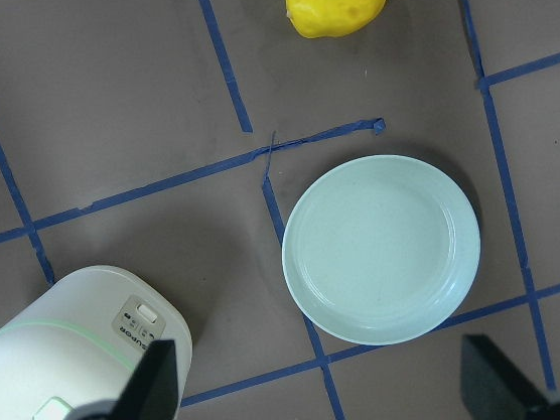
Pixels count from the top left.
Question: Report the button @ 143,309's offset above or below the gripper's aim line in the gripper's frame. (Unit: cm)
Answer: down by 8.4 centimetres

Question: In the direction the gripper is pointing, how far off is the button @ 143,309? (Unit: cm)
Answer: roughly 24.0 centimetres

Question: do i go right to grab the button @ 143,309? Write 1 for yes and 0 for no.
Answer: 0

